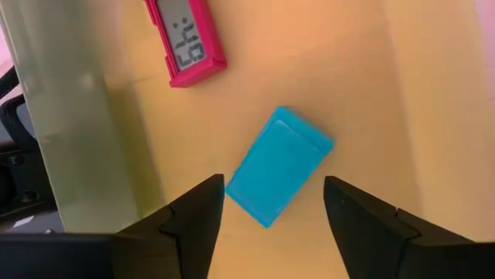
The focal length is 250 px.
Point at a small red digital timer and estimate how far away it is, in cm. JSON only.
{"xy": [186, 39], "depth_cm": 14.9}
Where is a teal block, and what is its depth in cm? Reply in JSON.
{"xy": [279, 167], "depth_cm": 13.4}
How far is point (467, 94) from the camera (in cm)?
11.1
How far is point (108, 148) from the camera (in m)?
0.18
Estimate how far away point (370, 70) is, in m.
0.12
